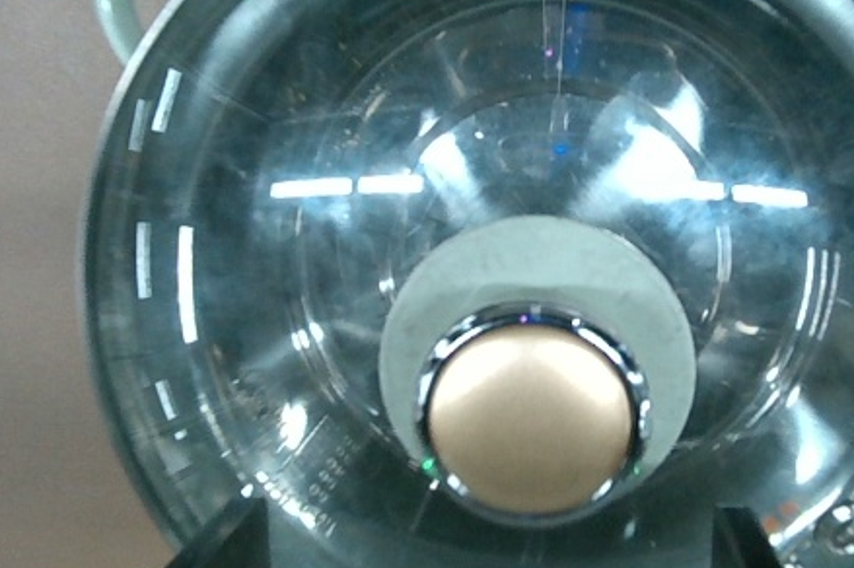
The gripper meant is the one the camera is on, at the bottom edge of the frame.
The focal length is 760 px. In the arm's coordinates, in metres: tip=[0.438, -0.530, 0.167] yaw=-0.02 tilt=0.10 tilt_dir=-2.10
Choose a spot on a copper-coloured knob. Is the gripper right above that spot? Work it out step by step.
Copper-coloured knob: at (533, 415)
Going straight down, the gripper lands at: (533, 335)
Error right in the picture ≈ 0.011 m
Error up in the picture ≈ 0.038 m, ignoring height (the point only appears below the landing spot because of the viewpoint)
Picture right, in the arm's axes = (cos(yaw), sin(yaw)) = (cos(-0.02), sin(-0.02)) = (1.000, -0.020)
Picture up, in the arm's axes = (-sin(yaw), cos(yaw)) = (0.020, 1.000)
Move = error right · picture right + error up · picture up = 0.011 · (1.000, -0.020) + 0.038 · (0.020, 1.000) = (0.012, 0.038) m
Target = tip + move = (0.438, -0.530) + (0.012, 0.038) = (0.450, -0.492) m
Distance to move = √(0.012² + 0.038²) = 0.040 m
Lined up (within 0.02 m)? 0.040 ≥ 0.02, so no
